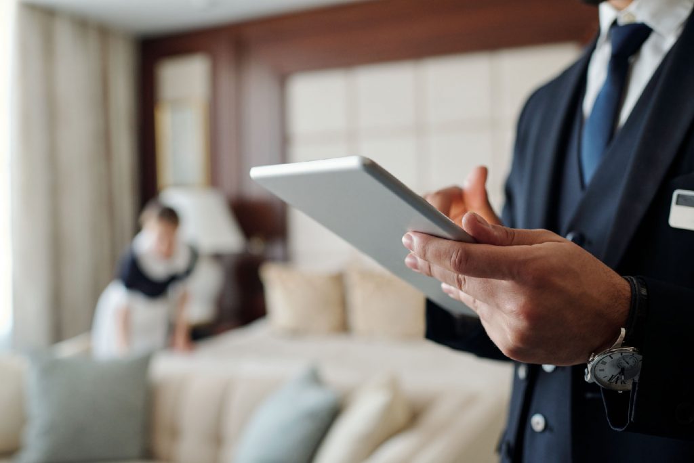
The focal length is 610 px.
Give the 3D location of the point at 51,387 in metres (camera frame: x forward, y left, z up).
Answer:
(2.27, 1.10, -0.58)

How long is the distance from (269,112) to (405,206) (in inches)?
156

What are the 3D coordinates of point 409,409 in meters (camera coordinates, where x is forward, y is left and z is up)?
(1.87, -0.19, -0.55)

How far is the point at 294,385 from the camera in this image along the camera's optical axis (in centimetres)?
198

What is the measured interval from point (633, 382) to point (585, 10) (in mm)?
3355

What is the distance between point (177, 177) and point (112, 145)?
1.69ft

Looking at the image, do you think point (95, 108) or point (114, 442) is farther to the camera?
point (95, 108)

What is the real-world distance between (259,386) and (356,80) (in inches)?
96.7

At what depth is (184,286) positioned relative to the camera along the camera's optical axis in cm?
355

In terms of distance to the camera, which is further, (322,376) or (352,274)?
(352,274)

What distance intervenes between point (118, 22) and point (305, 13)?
54.3 inches

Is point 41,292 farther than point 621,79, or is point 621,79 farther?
point 41,292

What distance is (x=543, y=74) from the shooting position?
3592 millimetres

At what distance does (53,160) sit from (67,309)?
1.02m

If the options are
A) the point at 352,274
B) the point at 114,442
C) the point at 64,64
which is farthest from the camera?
the point at 64,64

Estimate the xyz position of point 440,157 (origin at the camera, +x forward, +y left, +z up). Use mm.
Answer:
(3844, -589, 469)

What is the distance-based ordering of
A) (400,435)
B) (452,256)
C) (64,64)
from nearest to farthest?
1. (452,256)
2. (400,435)
3. (64,64)

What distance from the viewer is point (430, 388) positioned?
2.03m

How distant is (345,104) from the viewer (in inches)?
161

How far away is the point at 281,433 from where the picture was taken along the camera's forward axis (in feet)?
5.91

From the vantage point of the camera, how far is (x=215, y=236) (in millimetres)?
3967

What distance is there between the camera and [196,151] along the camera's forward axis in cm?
459

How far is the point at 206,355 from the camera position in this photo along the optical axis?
3064mm
